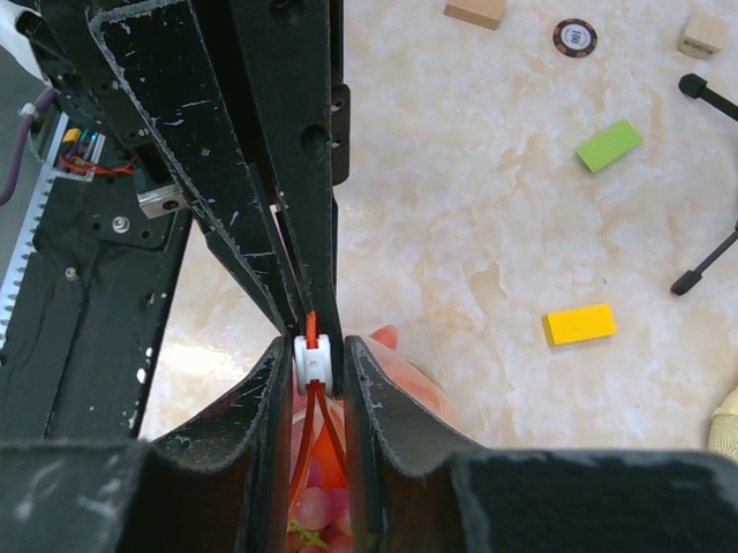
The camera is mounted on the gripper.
Input: Which is the closer of the two, point 84,118 or point 479,221?
Output: point 84,118
Input: Is it more than 34 centimetres from the camera to point 629,175?
Output: Yes
Input: Point 581,353: how much farther than point 299,229? (in cm) Just the number.
Output: 26.5
Input: Find the distance between point 668,351 and the camera. (in cm) Just the number.
Output: 40.7
